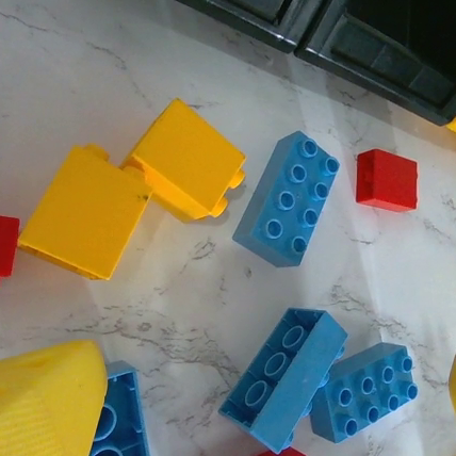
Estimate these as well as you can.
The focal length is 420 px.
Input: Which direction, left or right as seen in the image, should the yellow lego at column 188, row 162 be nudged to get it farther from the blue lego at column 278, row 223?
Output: left
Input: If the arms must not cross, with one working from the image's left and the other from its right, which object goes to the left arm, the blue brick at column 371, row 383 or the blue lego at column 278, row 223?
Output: the blue lego
